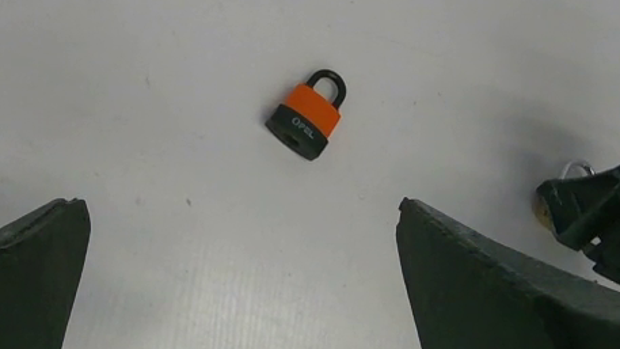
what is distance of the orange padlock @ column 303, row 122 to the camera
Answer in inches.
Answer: 15.2 in
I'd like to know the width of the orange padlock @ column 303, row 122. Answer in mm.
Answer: 40 mm
